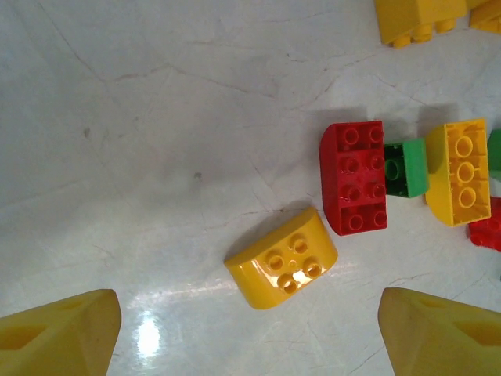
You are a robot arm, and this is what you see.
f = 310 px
Moving from the orange brick at x=460, y=171 to the red brick at x=355, y=188, does the horizontal pixel coordinate increase?
Options: yes | no
-> no
Suppose a detector swapped the horizontal pixel positions of the red brick at x=355, y=188 and the orange brick at x=460, y=171, with x growing rightward. Would the x-value it gives the orange brick at x=460, y=171 be too small or too large?
Options: too small | too large
-> too small
To keep the green brick at x=407, y=167 from colliding with the yellow brick at x=282, y=270, which sideways direction in the image should it not be moved, right or left?
Options: left | right
-> left
